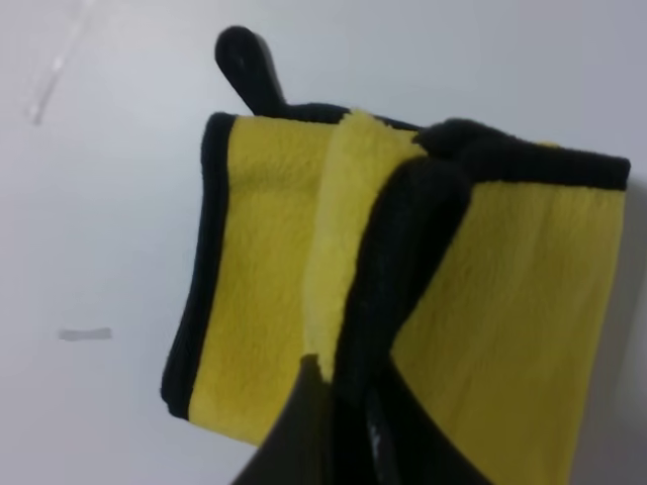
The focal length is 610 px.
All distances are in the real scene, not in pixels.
Distance of the spot at pixel [622, 291] relative to the spot at pixel [14, 129]?
=> 26.3 centimeters.
If I'm looking through this camera, how far away is the spot at pixel [148, 59]?
=> 26.4 centimeters.
How far into the scene is the spot at pixel [14, 129], counting from the camera?
=> 27.8 centimeters.
What's the distance from my viewpoint to the spot at pixel [57, 159]?
=> 27.6 centimeters.
Which one is deeper in the image, the spot at pixel [55, 108] or the spot at pixel [622, 291]?
=> The spot at pixel [55, 108].
camera to the spot at pixel [551, 102] distance pls
=> 23.4 centimeters.
Please tell me the depth of the spot at pixel [268, 55] as seen from the camera.
=> 25.4 centimeters.
